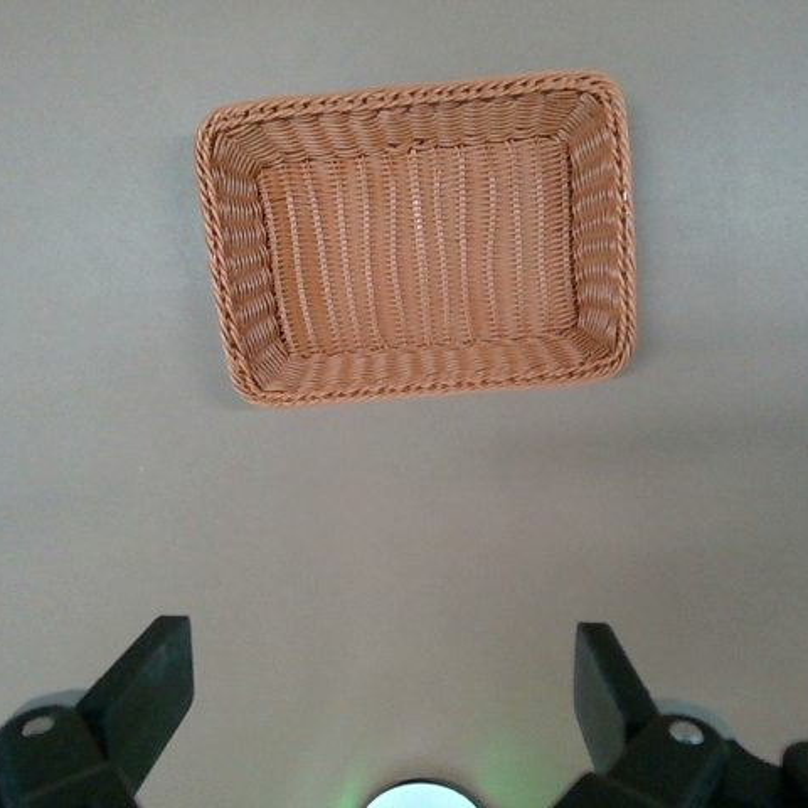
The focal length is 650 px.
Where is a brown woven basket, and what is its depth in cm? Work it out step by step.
Pixel: (414, 239)
Edges: (210, 260), (631, 221)
Apparent size = √((631 - 210)² + (260 - 221)²) = 423 px
Actual size ≈ 34.6 cm
Depth = focal length × actual size / apparent size = 650 × 34.6 / 423 = 53.2 cm
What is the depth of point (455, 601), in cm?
65.9
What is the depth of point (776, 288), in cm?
59.3
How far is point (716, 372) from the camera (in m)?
0.610
